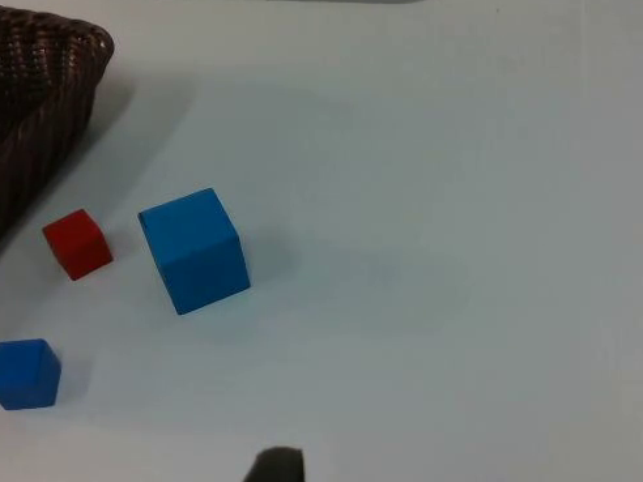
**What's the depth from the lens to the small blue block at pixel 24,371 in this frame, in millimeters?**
442

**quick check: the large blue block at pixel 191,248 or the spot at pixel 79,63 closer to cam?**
large blue block at pixel 191,248

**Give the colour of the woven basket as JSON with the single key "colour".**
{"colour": "brown"}

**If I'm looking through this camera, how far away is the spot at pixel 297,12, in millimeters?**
729

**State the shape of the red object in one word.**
Cube

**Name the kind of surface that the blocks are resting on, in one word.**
Table

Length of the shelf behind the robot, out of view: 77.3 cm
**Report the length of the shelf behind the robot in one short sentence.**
The shelf behind the robot is 77.3 cm long.

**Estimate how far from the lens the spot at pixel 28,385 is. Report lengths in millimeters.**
438

